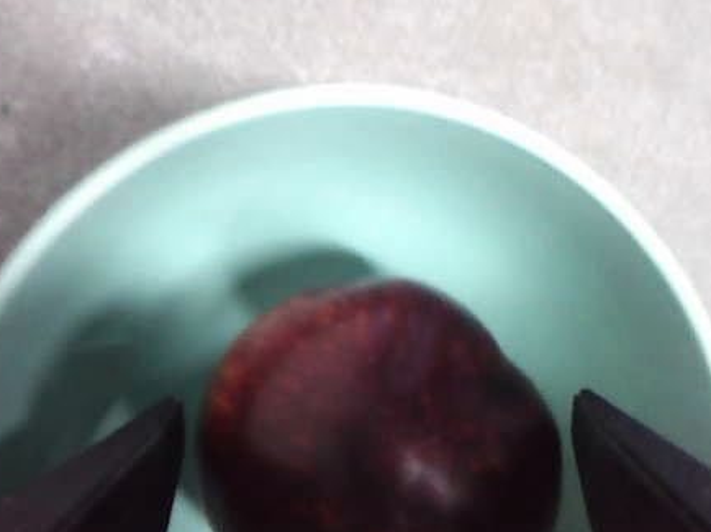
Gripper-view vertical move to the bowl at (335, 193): up
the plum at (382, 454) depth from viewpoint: 10.4 centimetres
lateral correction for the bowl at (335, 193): left
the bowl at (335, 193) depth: 15.2 centimetres
